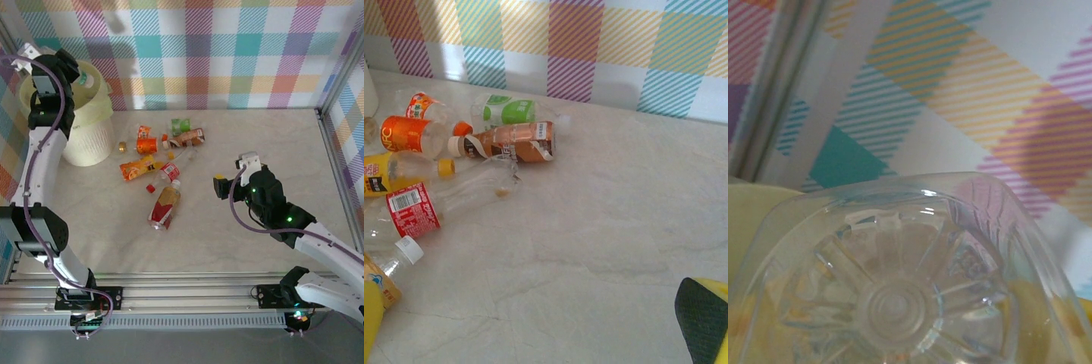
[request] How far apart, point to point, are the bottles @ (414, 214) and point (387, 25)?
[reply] 18.7 in.
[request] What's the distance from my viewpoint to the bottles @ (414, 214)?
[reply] 13.0 in.
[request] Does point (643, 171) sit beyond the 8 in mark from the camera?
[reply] Yes.
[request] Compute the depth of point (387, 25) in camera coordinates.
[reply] 23.2 in.
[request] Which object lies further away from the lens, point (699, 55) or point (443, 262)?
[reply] Point (699, 55).
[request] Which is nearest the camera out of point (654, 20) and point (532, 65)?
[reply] Point (654, 20).
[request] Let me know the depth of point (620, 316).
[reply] 12.4 in.
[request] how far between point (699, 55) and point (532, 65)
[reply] 11.1 in.
